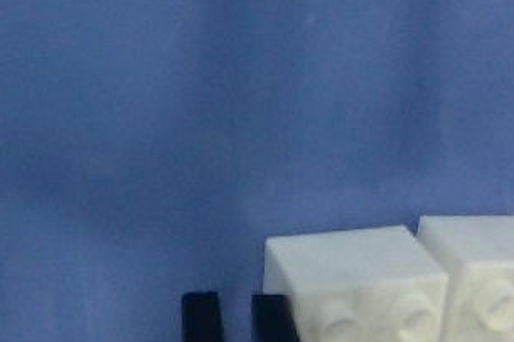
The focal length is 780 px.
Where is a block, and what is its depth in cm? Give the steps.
Pixel: (366, 288)
Opposite edges: (294, 318), (440, 318)
Size in the image = 440 - 294 = 146 px
Real size: about 2.9 cm
Distance from the camera = focal length * real size / size in the image = 780 * 2.9 / 146 = 15.5 cm
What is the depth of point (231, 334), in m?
0.171
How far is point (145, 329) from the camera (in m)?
0.166
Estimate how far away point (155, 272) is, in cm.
16.2
